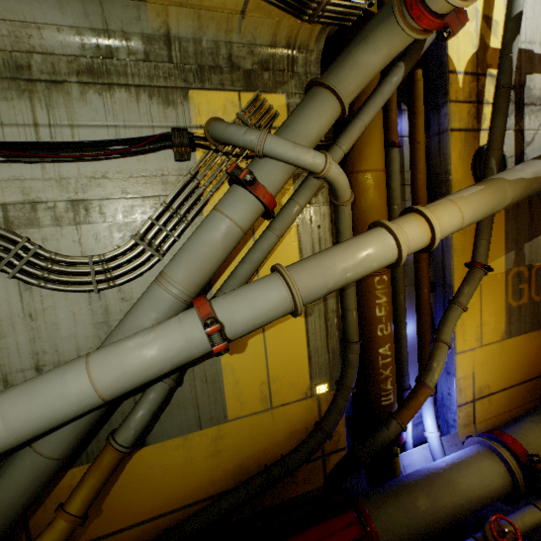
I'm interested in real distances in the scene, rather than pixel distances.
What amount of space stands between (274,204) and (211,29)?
7.41 ft

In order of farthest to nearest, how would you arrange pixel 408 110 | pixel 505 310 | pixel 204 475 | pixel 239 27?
1. pixel 505 310
2. pixel 408 110
3. pixel 204 475
4. pixel 239 27

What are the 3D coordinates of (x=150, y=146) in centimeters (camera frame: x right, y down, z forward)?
(-144, -149, 382)

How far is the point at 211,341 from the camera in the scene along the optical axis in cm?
303

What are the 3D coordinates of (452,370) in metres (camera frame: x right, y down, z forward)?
(3.47, 1.89, 5.96)

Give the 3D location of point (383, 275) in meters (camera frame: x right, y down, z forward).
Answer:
(1.75, 0.07, 4.85)

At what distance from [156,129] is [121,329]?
2416 mm

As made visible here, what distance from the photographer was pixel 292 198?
4.17 m

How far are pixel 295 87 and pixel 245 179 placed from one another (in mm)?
1943

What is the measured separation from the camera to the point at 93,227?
3804mm

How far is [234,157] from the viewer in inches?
163

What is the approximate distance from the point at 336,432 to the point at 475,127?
19.0 ft

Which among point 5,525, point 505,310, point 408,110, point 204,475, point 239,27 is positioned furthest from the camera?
point 505,310

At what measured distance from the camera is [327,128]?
3.90 metres

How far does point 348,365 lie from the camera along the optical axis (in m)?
4.86

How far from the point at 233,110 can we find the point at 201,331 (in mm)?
2903

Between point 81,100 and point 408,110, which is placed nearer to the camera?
point 81,100

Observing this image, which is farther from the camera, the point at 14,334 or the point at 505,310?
the point at 505,310

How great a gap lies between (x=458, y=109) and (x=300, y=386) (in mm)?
5347

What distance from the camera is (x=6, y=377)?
12.2 ft

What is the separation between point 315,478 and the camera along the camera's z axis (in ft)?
17.0

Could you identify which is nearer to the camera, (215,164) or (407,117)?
(215,164)

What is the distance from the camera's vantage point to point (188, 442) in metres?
4.46
